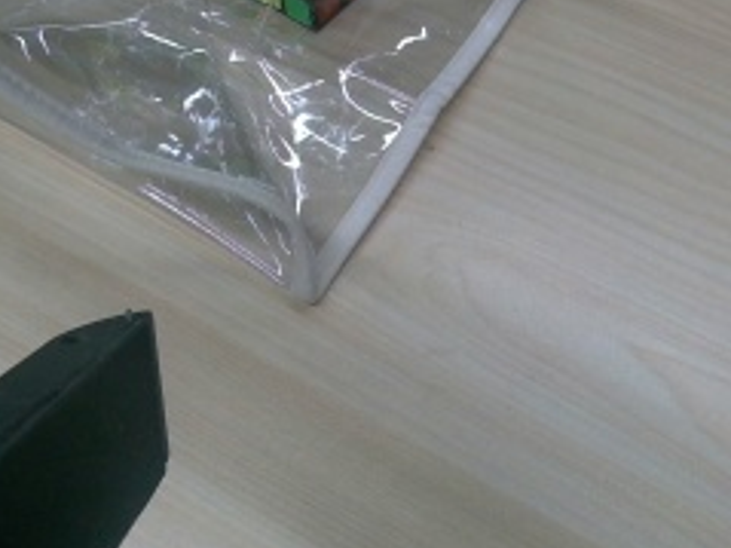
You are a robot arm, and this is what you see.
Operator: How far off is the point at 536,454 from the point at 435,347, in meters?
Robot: 0.052 meters
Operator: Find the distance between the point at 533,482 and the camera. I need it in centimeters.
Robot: 21.9 centimeters
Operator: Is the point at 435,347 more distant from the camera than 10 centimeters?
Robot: yes
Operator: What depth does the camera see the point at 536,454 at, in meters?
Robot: 0.223 meters
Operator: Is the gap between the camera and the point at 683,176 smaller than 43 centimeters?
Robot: yes
